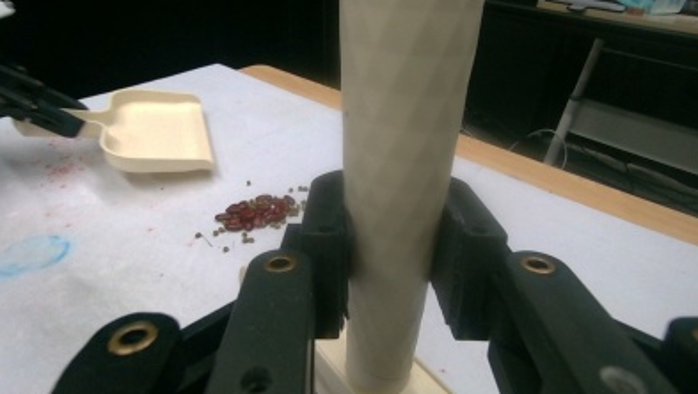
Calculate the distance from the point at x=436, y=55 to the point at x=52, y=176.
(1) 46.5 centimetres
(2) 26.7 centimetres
(1)
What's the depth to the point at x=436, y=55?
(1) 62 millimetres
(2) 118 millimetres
(1)
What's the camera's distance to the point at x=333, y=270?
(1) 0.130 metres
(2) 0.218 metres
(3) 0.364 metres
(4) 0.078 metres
(4)
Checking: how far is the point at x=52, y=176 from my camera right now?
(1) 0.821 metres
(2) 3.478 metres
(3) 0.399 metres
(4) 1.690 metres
(3)
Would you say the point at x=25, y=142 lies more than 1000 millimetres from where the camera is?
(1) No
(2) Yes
(1)
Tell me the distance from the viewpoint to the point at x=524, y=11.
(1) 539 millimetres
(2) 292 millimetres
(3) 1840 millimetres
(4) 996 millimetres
(4)
